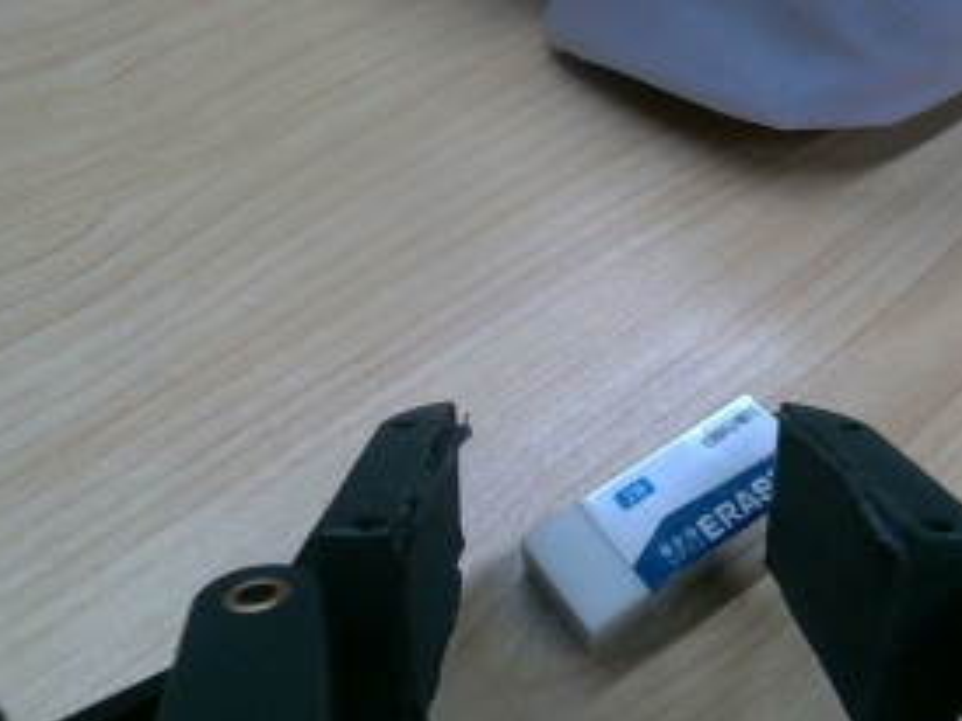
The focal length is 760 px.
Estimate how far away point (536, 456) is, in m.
0.125
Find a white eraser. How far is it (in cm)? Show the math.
Location: (648, 526)
Edge pixels: (630, 469), (702, 563)
Apparent size = √((702 - 630)² + (563 - 469)²) = 118 px
Physical size ≈ 1.7 cm
Depth = focal length · physical size / apparent size = 760 · 1.7 / 118 = 10.9 cm
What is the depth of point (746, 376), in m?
0.133
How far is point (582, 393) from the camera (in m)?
0.132
